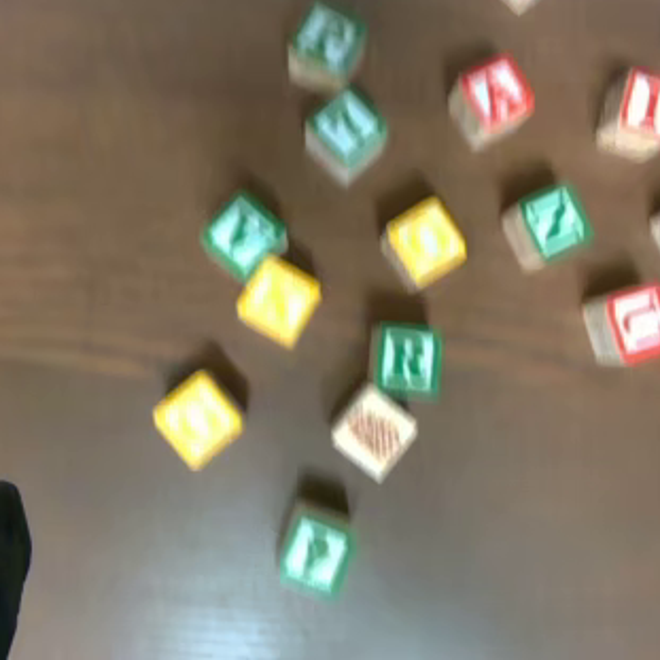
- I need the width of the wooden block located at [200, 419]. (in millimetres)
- 34 mm
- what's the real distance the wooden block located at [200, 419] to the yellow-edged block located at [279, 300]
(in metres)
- 0.065 m
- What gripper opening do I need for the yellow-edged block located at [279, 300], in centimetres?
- 3.3 cm
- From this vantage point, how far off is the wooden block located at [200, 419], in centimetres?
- 31.4 cm
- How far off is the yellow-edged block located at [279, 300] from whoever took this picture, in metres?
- 0.322 m
